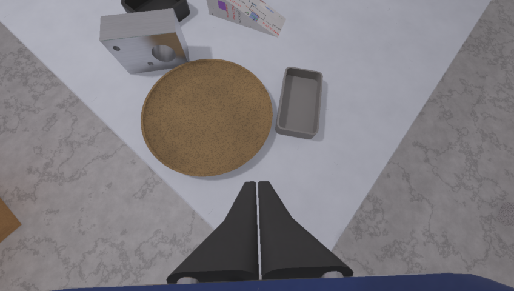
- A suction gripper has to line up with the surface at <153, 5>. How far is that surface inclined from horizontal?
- 0°
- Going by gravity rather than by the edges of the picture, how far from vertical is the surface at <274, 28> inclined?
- 69°
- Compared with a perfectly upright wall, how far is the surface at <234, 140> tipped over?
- 90°
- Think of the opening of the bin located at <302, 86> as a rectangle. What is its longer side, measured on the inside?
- 9.5 cm
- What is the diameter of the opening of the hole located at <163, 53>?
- 3.0 cm
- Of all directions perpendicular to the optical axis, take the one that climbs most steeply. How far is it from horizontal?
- 18°
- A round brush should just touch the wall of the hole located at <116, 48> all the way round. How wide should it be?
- 0.8 cm
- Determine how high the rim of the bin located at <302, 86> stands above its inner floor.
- 1.6 cm
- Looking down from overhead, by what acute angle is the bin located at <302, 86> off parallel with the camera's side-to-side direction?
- 80°
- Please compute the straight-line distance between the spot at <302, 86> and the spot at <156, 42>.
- 20.3 cm
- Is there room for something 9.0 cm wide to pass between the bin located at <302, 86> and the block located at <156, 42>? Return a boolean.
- true
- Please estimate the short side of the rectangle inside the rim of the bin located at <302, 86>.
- 5.0 cm
